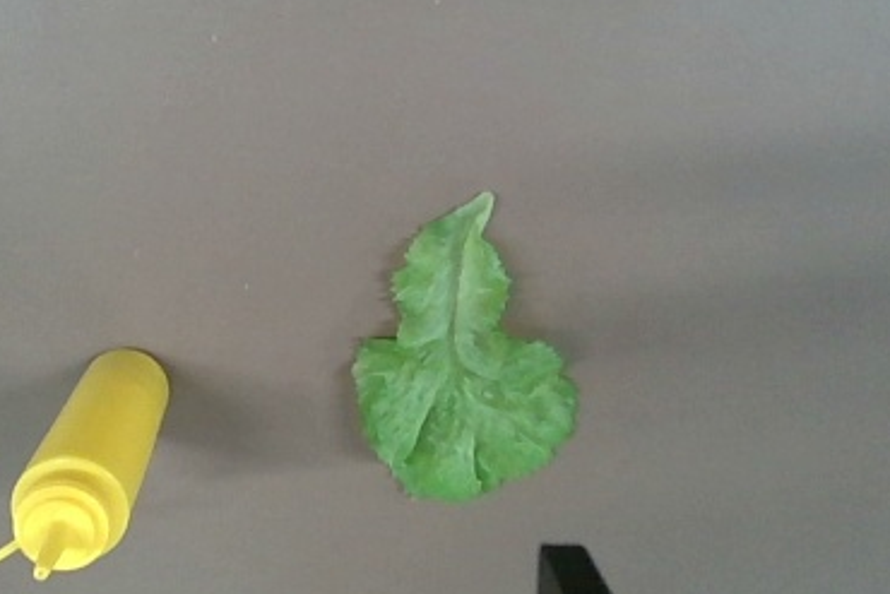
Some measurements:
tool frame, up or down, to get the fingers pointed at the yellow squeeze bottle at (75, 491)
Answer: down
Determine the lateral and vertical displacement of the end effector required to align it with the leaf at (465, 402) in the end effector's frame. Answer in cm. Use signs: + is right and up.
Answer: 8.4, -7.4
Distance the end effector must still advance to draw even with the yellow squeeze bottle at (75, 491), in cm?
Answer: 19.2
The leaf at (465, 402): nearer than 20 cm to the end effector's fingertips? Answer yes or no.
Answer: No.
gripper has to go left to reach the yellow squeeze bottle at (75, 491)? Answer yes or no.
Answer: Yes.
